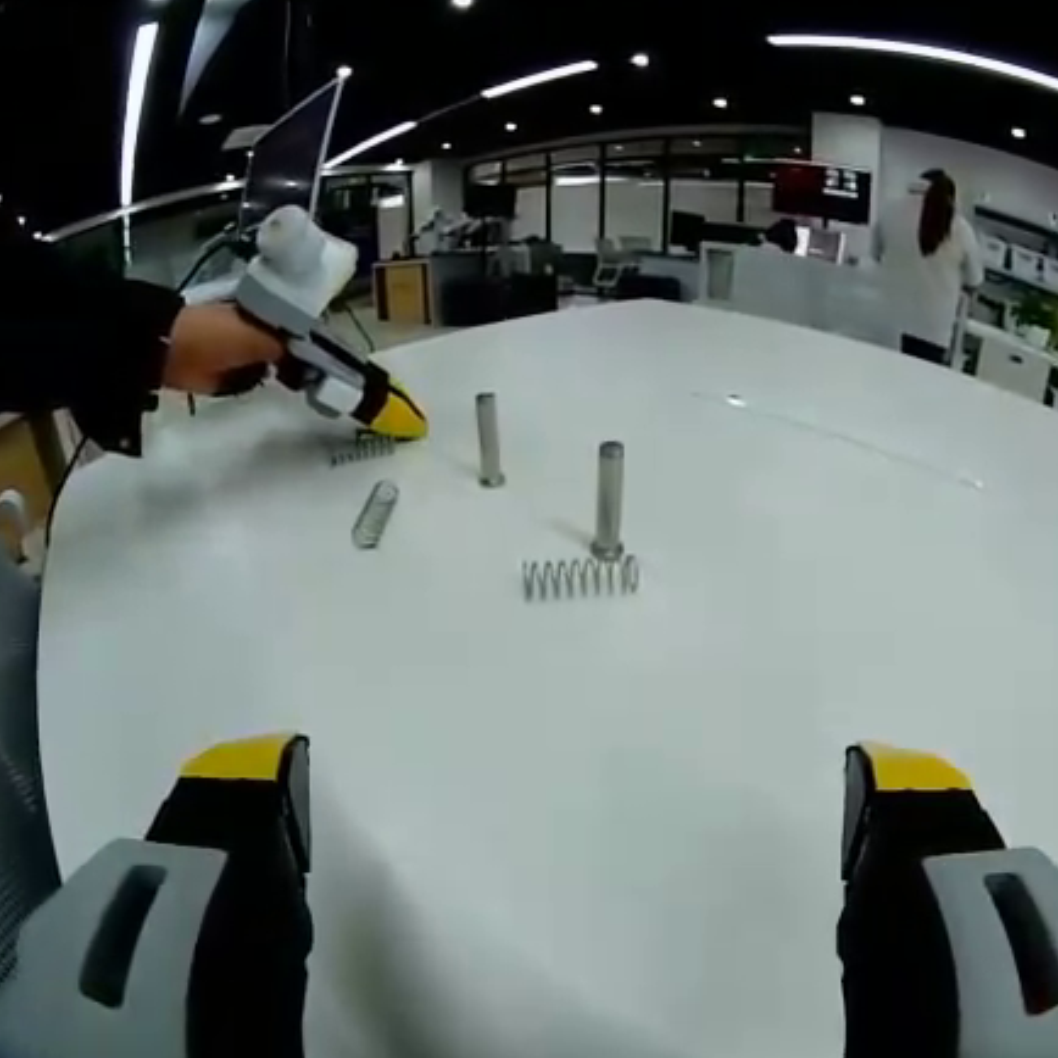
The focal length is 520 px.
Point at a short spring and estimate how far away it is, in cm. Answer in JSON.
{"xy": [549, 576], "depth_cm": 24.5}
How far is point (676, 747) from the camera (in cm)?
16.3
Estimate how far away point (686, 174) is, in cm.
508.0
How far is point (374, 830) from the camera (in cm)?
13.3
